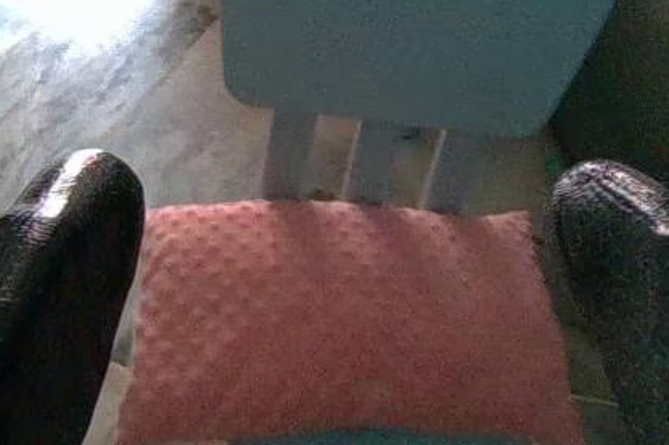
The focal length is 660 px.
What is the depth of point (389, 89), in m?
0.638
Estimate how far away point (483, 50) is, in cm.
61.7
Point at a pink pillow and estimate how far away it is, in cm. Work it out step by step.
Position in the image: (291, 318)
Edge pixels: (136, 327), (557, 324)
Apparent size = √((557 − 136)² + (327 − 324)²) = 421 px
Real size ≈ 39.5 cm
Distance = focal length × real size ÷ apparent size = 660 × 39.5 ÷ 421 = 61.9 cm
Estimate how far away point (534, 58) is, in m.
0.623
